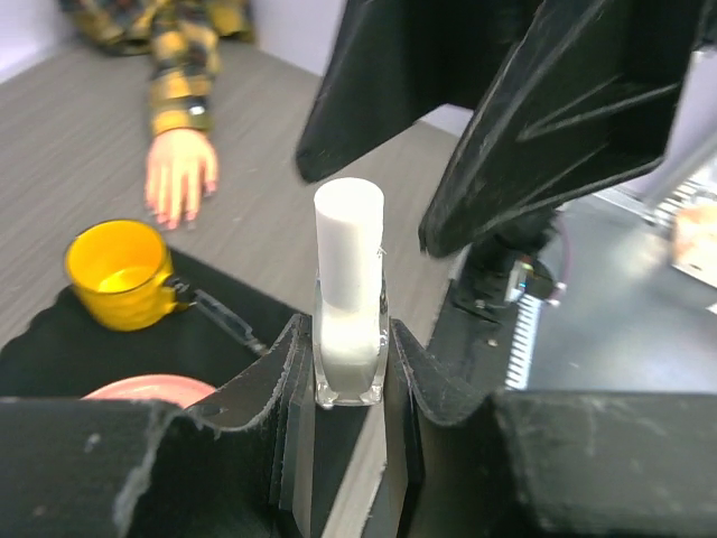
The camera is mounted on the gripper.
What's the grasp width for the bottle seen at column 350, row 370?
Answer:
1.8 cm
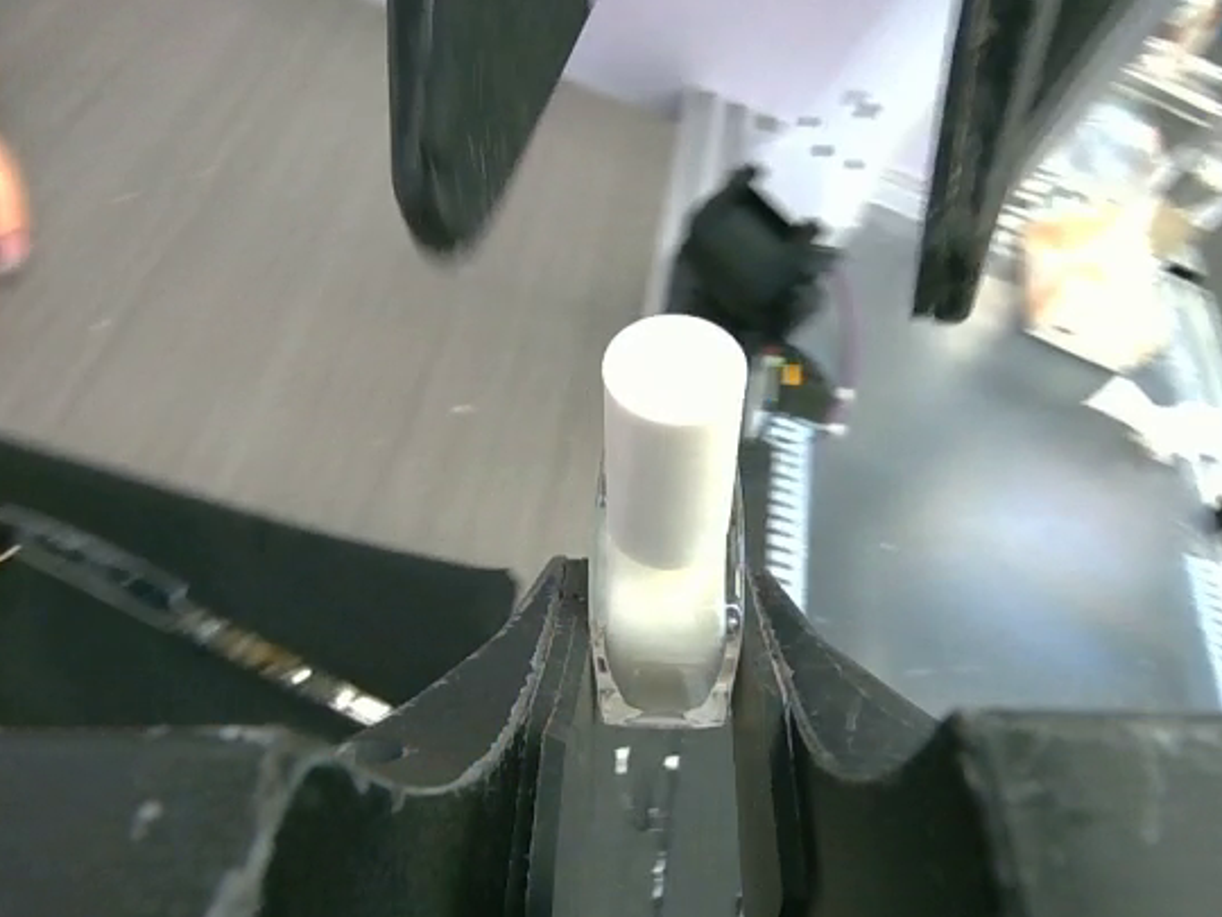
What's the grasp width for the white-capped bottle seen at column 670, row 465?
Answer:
1.6 cm
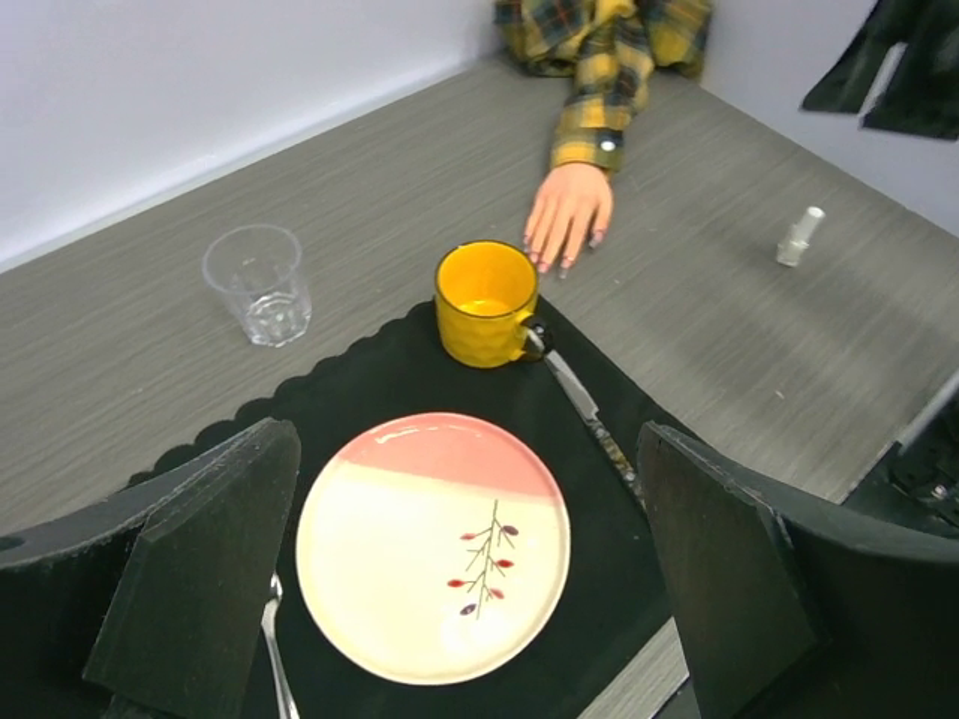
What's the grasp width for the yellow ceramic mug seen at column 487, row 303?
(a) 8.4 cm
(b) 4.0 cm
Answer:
a
